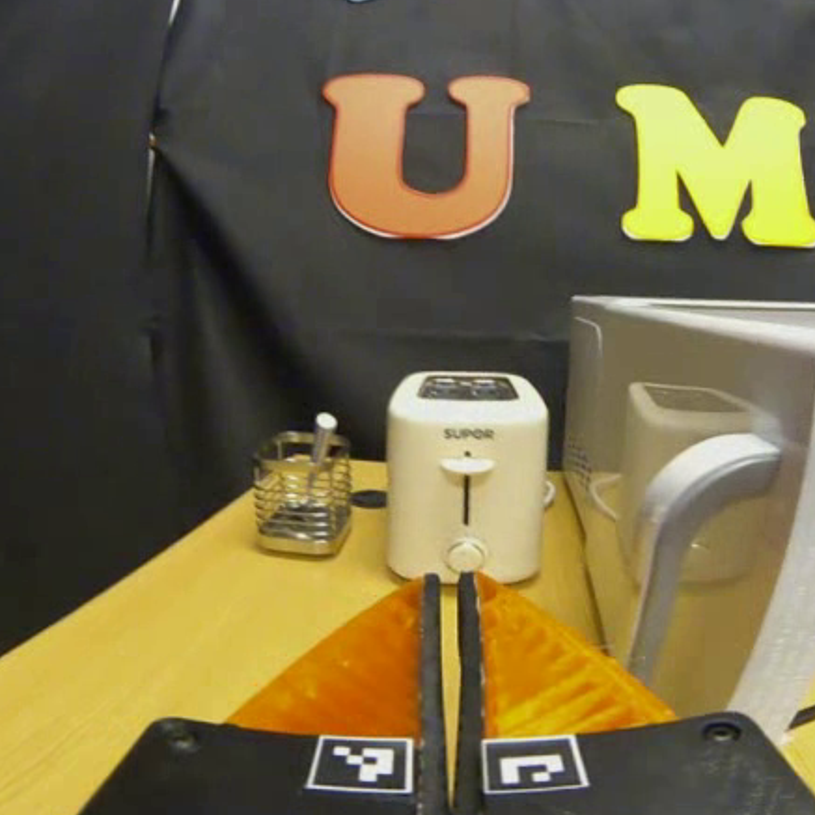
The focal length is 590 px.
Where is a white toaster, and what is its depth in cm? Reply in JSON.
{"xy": [470, 418], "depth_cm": 40.6}
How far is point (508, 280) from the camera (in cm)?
84.7
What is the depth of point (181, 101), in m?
0.848
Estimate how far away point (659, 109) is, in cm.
83.8
